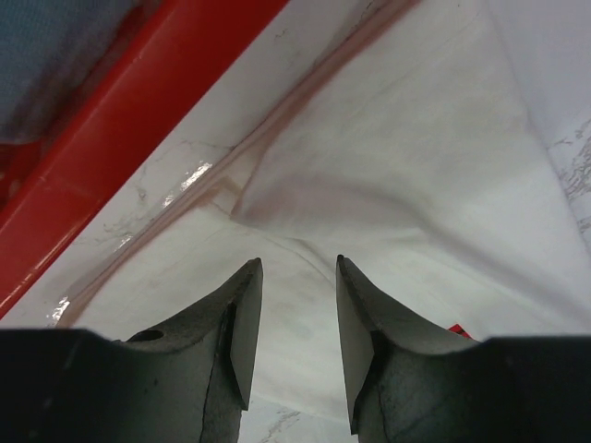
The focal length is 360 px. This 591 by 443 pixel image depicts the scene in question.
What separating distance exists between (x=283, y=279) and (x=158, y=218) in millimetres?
79

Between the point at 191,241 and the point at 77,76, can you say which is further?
the point at 191,241

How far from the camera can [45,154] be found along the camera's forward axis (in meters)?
0.066

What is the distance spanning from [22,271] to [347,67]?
0.410 ft

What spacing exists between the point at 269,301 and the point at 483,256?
0.141m

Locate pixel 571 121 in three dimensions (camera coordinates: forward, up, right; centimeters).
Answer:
(18.0, 5.1, 13.6)

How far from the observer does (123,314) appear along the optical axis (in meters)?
0.206

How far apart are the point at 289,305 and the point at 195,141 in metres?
0.121

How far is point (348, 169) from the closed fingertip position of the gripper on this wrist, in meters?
0.056

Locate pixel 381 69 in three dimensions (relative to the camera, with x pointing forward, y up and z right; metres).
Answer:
(0.146, 0.062, 0.033)

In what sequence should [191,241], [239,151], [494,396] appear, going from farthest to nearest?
[191,241] > [239,151] > [494,396]

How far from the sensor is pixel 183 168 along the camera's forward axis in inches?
6.16

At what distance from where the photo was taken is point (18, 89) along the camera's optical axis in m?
0.078

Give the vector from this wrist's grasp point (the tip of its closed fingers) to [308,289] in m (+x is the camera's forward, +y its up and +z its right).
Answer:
(0.072, -0.022, 0.007)

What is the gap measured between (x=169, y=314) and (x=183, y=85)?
0.179 metres

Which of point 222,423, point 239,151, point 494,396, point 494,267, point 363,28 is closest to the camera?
point 494,396

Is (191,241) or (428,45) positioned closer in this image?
(428,45)

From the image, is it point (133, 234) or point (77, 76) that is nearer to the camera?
point (77, 76)

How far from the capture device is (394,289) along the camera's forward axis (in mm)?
238

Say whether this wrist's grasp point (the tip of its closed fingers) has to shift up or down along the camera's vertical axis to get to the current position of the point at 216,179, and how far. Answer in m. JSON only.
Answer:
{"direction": "up", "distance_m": 0.038}

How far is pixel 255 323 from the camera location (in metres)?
0.129

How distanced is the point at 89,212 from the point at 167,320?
0.101ft

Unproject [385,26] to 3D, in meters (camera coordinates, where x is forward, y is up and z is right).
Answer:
(0.135, 0.074, 0.032)

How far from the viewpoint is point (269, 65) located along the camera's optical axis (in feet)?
0.449

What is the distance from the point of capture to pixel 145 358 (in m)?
0.043

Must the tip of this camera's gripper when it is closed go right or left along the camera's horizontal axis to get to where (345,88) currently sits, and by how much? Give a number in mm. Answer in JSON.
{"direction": "right", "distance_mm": 20}

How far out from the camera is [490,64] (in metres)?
0.153
